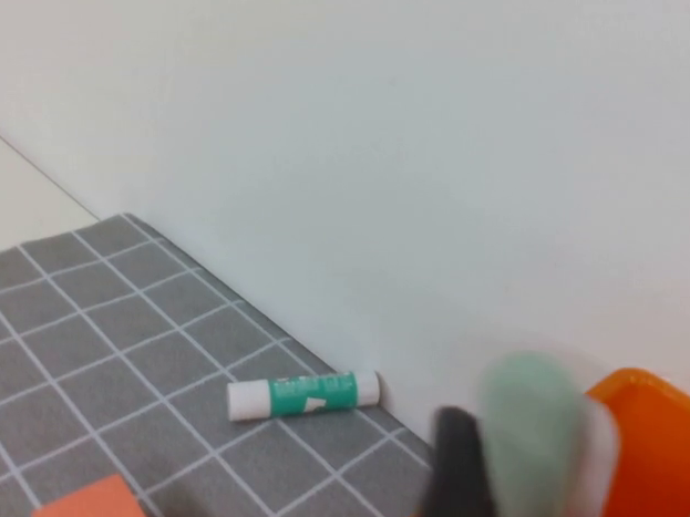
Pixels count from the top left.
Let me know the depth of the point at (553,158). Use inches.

Close to 9.7 inches.

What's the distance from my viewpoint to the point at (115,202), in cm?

51.0 centimeters from the camera.

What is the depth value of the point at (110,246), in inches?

That's 17.8 inches.

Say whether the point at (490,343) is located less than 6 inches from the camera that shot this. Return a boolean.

false

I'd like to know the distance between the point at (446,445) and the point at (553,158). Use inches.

roughly 6.8 inches

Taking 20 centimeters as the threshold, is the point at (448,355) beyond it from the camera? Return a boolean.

true

